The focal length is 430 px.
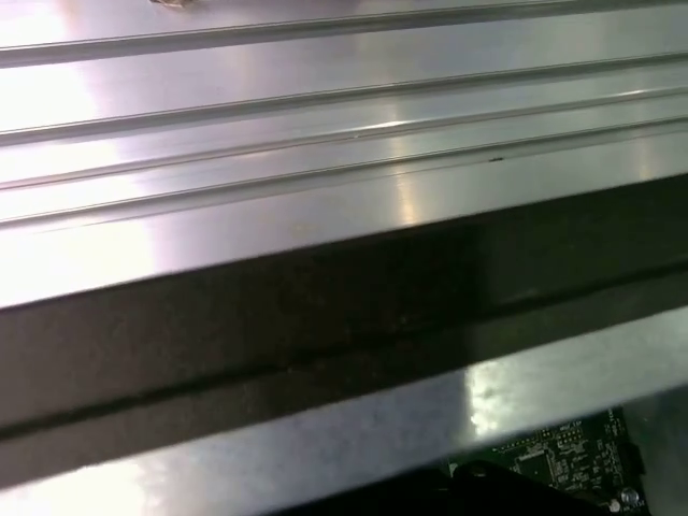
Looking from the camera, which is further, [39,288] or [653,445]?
[653,445]

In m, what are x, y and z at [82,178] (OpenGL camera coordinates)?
(-0.120, 0.039, -0.195)

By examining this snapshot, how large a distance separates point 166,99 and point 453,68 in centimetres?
15.1

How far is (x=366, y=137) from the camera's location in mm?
220

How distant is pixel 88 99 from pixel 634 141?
0.966 feet

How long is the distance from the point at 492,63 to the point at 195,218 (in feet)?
0.596

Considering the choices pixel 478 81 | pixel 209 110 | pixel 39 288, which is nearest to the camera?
pixel 39 288

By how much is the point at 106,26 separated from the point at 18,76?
46mm

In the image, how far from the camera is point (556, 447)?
0.629ft

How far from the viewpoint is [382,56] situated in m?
0.226

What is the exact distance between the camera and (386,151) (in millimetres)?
221

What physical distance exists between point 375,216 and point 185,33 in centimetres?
13.1

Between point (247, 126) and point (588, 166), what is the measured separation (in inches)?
7.44

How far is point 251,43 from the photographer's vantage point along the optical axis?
21.5cm

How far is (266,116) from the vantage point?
0.698ft

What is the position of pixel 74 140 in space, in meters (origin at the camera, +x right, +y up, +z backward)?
(-0.124, 0.057, -0.196)

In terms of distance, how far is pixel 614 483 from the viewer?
19.4cm

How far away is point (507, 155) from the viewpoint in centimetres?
23.3

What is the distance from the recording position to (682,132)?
25.3cm

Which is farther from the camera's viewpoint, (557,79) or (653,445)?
(557,79)

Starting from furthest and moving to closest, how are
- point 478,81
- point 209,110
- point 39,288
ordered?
point 478,81 > point 209,110 > point 39,288

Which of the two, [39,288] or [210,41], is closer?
[39,288]

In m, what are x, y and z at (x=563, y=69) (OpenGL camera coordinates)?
(0.128, 0.112, -0.244)
